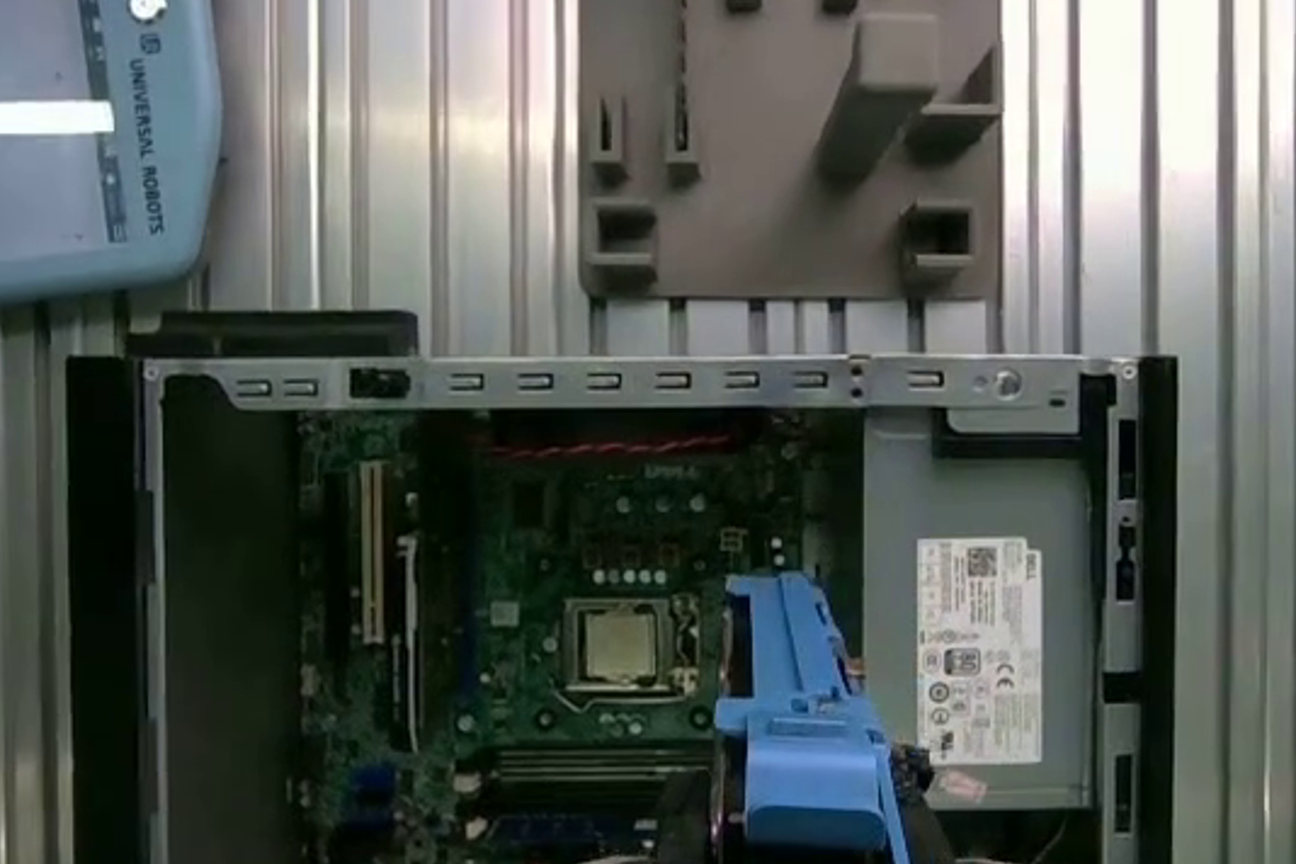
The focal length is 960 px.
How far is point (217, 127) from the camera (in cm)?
43.9
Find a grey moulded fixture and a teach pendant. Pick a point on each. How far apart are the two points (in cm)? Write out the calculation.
Grey moulded fixture: pixel (785, 71), depth ~ 46.8 cm
Teach pendant: pixel (81, 59), depth ~ 43.7 cm
Offset across the image ~ 32.5 cm
Depth offset = 46.8 - 43.7 = 3.1 cm
Total distance = sqrt(offset across the image**2 + depth offset**2) = sqrt(32.5**2 + 3.1**2) = 32.6 cm
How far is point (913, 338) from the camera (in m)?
0.48
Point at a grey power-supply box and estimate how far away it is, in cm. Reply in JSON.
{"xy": [979, 644], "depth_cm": 32.7}
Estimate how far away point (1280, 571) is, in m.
0.49
